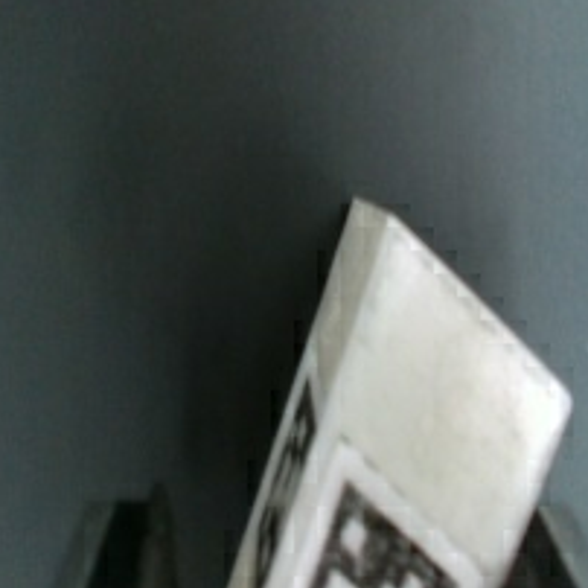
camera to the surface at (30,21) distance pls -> The estimated depth of the surface at (30,21) from the camera is 8.4 centimeters.
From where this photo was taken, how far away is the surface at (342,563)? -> Relative to the camera, the surface at (342,563) sits at a depth of 6.7 centimeters.
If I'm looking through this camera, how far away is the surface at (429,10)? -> Along the camera's viewing axis, the surface at (429,10) is 8.7 centimeters out.
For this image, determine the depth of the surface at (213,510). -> The surface at (213,510) appears at a camera distance of 9.4 centimeters.
